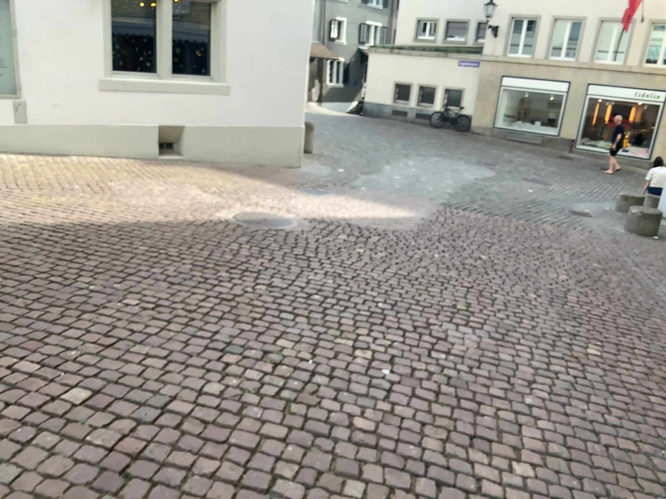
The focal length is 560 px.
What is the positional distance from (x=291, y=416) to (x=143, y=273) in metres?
2.11

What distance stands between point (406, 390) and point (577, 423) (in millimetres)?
876

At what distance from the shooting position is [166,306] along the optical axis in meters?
3.56

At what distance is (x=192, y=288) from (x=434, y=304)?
71.9 inches

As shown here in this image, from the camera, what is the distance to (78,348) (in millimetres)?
2850

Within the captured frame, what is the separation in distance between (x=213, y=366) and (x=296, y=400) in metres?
0.50

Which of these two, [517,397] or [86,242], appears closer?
[517,397]

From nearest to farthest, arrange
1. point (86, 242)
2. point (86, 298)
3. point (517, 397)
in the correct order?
point (517, 397)
point (86, 298)
point (86, 242)

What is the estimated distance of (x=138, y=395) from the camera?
8.18ft

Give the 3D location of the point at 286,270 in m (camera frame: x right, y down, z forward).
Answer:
(-0.35, 0.17, 4.65)

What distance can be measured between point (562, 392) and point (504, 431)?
2.25 feet

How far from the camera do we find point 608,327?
4.41 metres

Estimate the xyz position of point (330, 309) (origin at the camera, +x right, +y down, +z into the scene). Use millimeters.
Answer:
(20, 417, 3902)

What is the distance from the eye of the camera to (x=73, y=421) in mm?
2250

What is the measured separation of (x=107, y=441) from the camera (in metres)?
2.15

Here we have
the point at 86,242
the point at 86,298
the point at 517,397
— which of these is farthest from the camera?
the point at 86,242

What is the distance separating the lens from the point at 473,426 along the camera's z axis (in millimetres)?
2656

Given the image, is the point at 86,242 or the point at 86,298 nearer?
the point at 86,298

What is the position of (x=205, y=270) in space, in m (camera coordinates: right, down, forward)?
(-0.96, 0.16, 4.38)

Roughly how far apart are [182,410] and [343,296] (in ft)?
6.42

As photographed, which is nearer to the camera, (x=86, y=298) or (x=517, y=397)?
(x=517, y=397)

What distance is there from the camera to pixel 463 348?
355 centimetres

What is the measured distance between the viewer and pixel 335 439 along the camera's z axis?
93.8 inches
